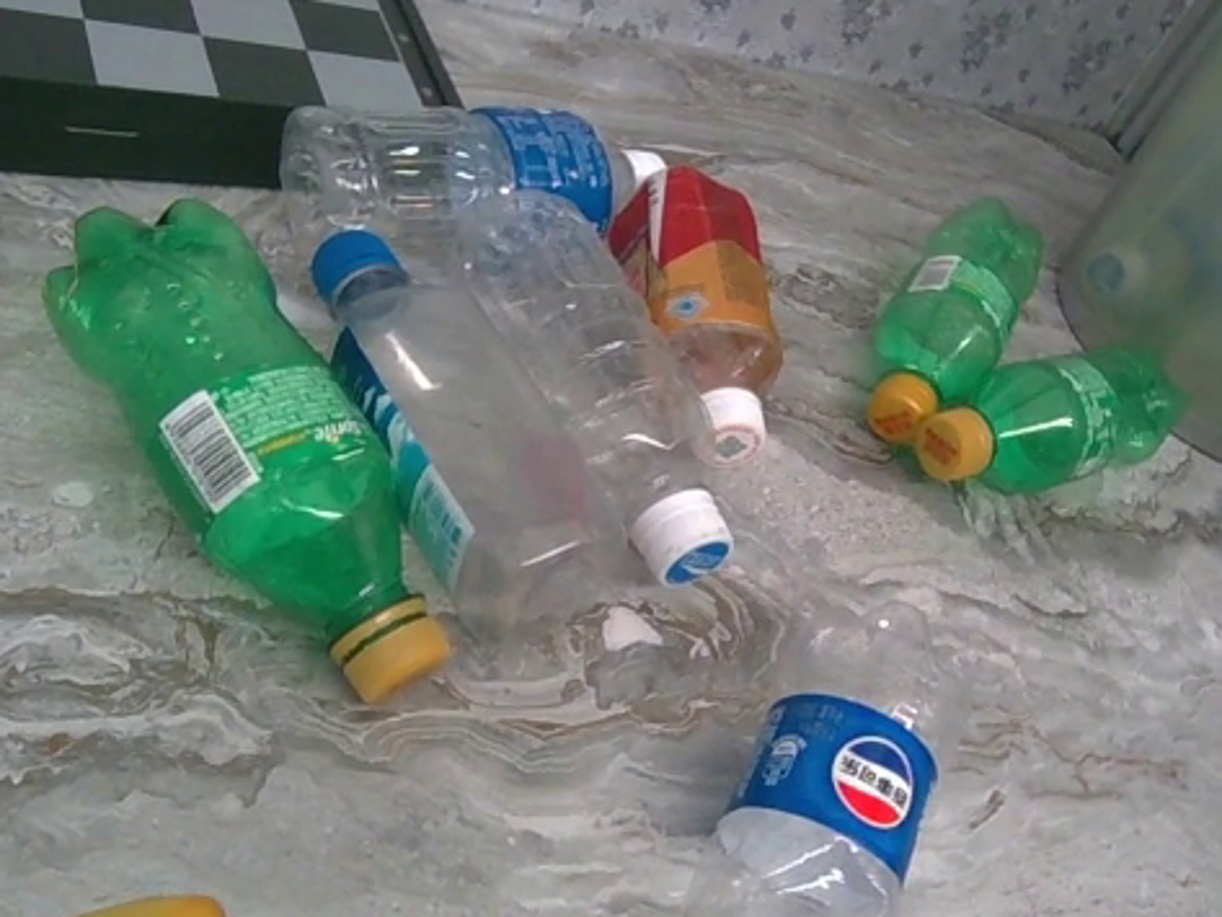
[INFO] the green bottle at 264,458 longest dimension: 16.1 cm
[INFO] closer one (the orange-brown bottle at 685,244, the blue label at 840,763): the blue label
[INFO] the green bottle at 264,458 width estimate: 5.5 cm
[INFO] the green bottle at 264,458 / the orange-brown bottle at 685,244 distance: 20.1 cm
